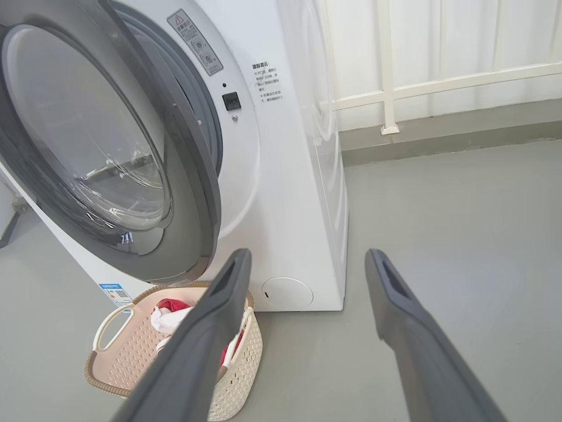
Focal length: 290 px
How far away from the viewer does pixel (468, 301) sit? From where the picture was taken, pixel (468, 301) is about 0.528 m away.
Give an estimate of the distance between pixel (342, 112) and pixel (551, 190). Measured point to point, pixel (342, 112) and pixel (551, 190) are 0.739 m apart.
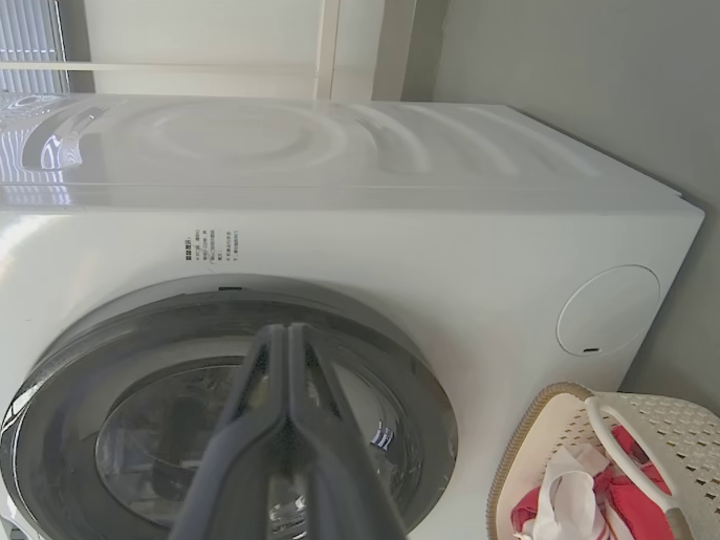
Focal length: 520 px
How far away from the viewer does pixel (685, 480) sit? From where the picture was taken, pixel (685, 480) is about 0.404 m away.
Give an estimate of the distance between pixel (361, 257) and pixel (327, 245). Measured point to point, pixel (361, 257) and pixel (327, 245) are 0.031 m apart.
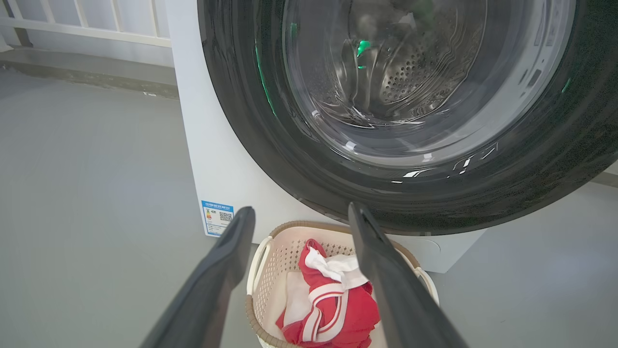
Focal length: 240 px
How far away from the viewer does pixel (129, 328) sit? From where the picture was taken, pixel (129, 328) is about 0.381 m away.
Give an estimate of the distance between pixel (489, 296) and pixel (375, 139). Measured point to point, pixel (489, 296) and pixel (375, 139) are 0.496 m apart.
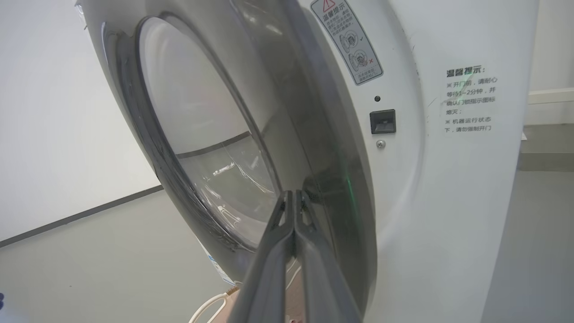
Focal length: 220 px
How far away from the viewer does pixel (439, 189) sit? From where the picture was taken, pixel (439, 189) is about 0.182 m away.
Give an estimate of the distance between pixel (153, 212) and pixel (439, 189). Measured point to point, pixel (153, 212) and pixel (439, 189) are 1.345 m apart.
